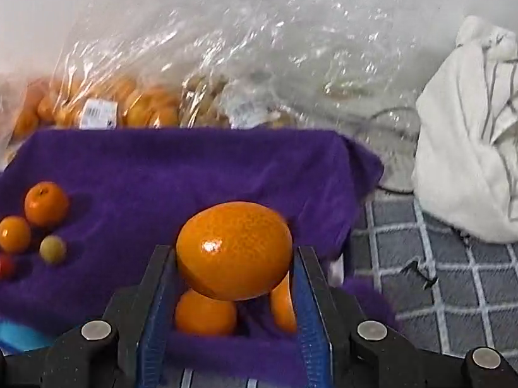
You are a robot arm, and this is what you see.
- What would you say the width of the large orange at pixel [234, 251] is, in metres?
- Best guess: 0.034 metres.
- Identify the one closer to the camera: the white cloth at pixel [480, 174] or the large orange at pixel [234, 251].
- The nearer one is the large orange.
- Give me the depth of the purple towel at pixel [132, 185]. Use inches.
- Close to 14.4 inches.
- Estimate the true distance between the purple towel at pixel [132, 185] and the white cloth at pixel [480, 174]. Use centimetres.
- 30.3 centimetres
